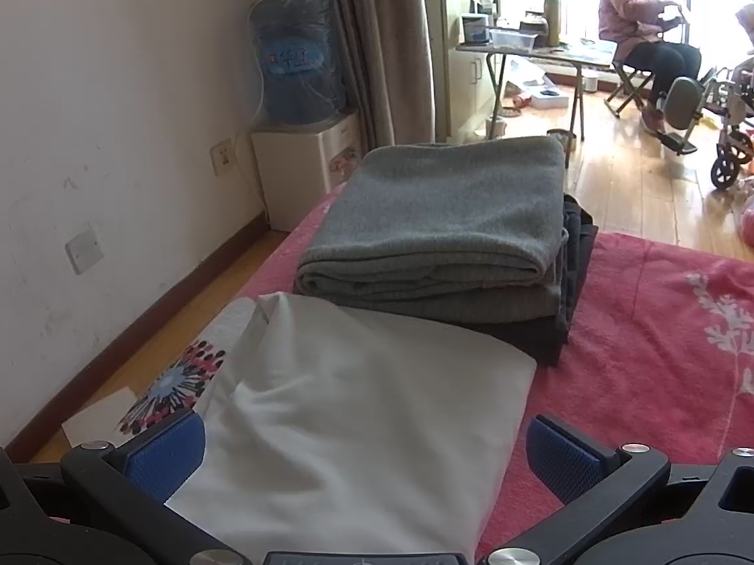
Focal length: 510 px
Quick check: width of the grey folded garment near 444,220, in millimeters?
My estimate is 198 millimeters.
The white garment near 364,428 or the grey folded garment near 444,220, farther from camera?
The grey folded garment is more distant.
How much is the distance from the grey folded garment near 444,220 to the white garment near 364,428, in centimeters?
It comes to 19 centimeters.
